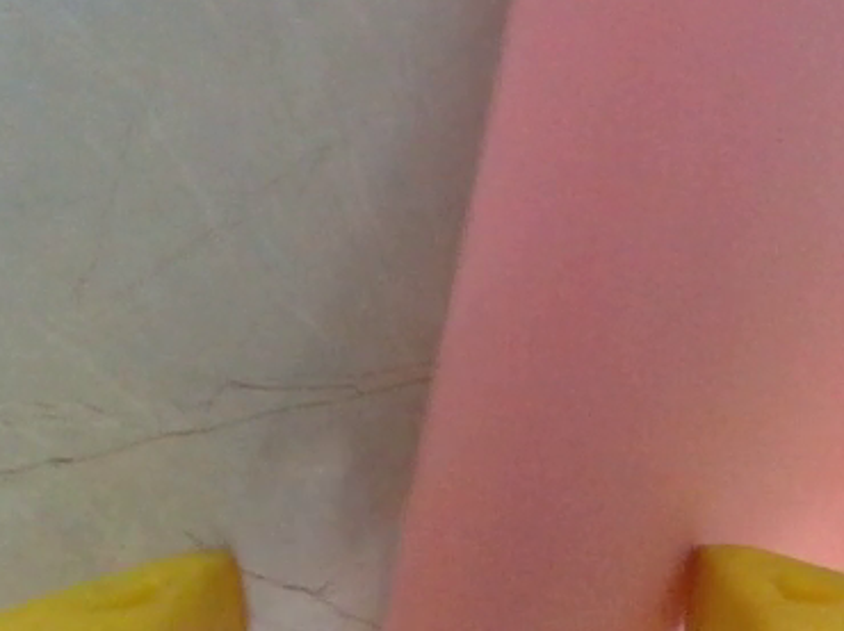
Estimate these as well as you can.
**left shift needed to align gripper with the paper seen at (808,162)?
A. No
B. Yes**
A.

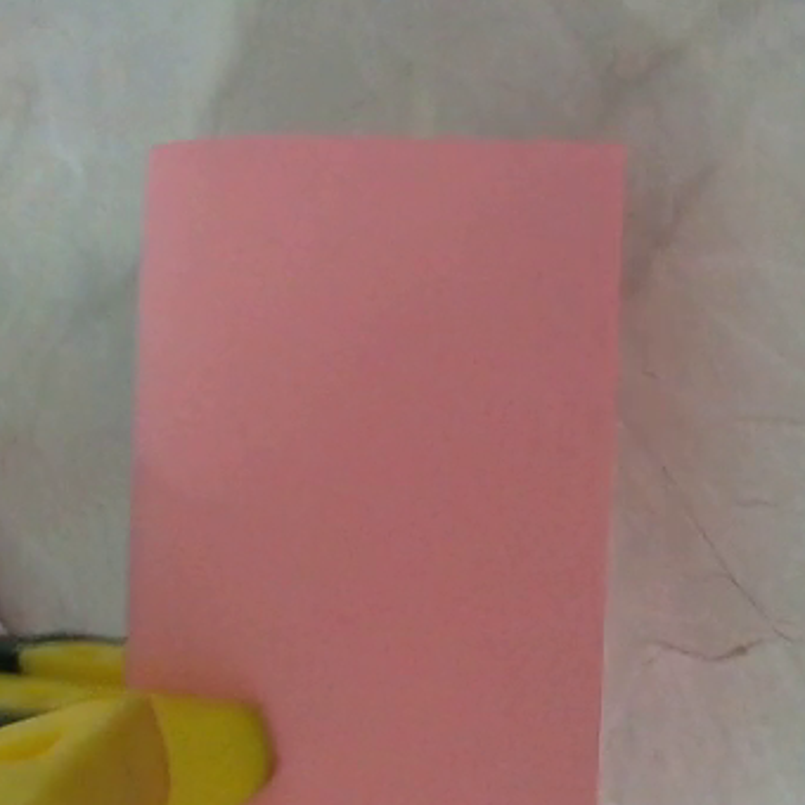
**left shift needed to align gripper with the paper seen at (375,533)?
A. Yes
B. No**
A.

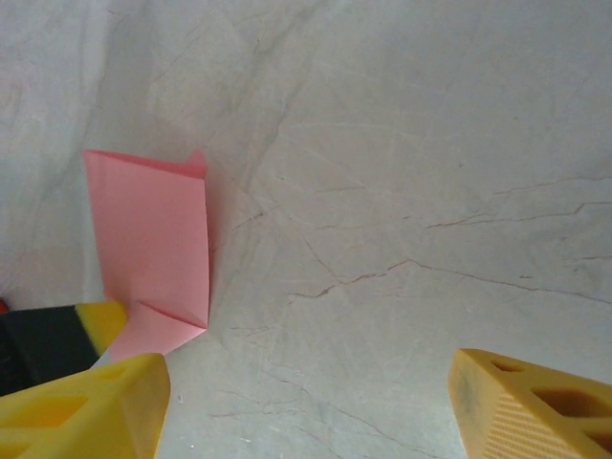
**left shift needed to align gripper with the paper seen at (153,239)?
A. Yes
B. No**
A.

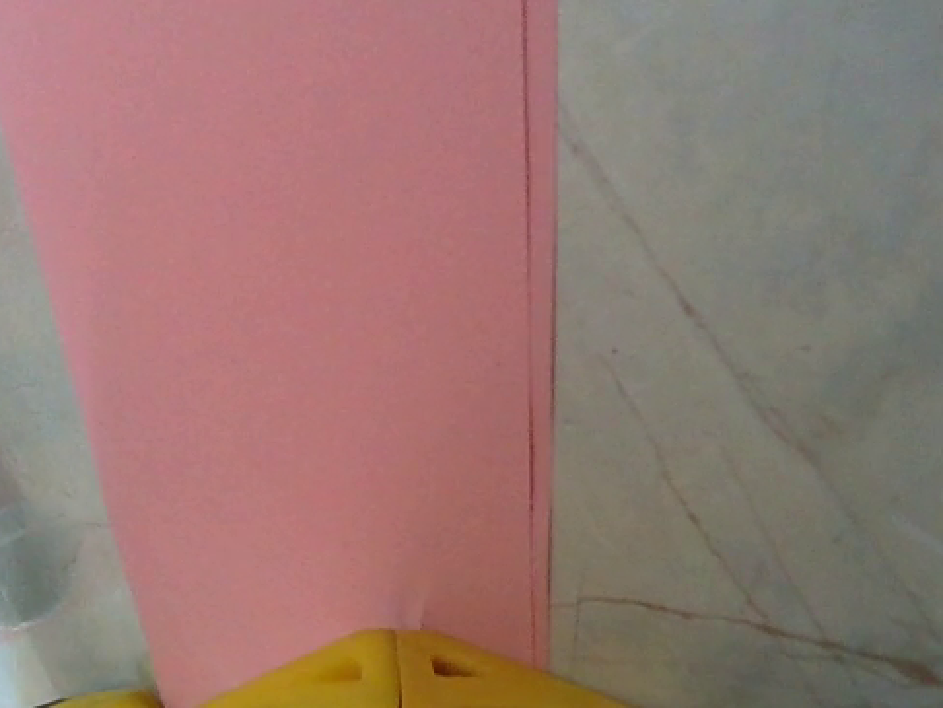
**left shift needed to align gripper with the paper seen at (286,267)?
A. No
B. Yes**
B.

